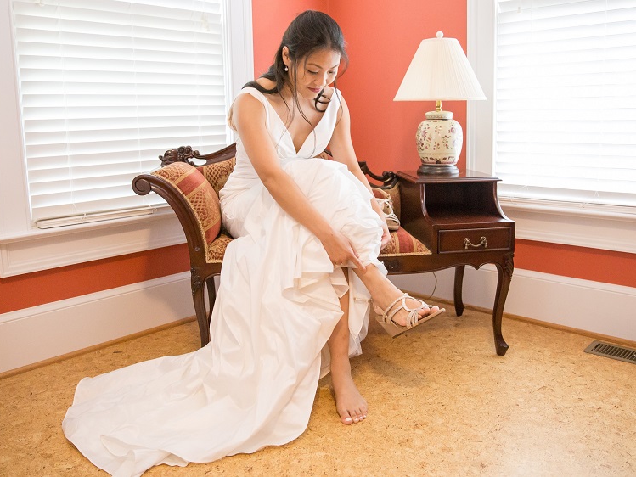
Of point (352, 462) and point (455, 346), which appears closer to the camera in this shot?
point (352, 462)

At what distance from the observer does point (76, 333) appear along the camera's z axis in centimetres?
281

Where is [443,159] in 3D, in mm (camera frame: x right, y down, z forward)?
(568, -358, 2835)

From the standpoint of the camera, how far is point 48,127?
8.65 ft

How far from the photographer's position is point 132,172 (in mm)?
2949

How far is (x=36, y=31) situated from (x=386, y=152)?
1.87m

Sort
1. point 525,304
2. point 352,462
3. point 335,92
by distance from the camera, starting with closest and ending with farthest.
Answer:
point 352,462 → point 335,92 → point 525,304

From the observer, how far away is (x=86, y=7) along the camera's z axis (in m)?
2.70

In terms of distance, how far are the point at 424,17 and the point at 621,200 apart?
1.38 meters

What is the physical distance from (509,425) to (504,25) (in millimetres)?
1887

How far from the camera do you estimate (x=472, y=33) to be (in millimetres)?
3081

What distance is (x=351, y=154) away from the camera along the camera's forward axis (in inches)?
106

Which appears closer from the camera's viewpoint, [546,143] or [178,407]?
[178,407]

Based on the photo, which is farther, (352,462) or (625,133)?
(625,133)

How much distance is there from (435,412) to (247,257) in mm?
844

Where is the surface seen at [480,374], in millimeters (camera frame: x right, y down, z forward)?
(642, 539, 2482)

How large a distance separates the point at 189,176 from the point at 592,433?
170cm

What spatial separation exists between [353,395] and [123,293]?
4.32 feet

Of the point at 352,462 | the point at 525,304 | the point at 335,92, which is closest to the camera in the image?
the point at 352,462

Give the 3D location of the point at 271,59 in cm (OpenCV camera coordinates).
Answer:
(-26, -99, 350)

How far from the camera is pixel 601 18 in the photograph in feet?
8.71

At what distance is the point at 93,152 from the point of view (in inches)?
110

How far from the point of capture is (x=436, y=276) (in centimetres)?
348
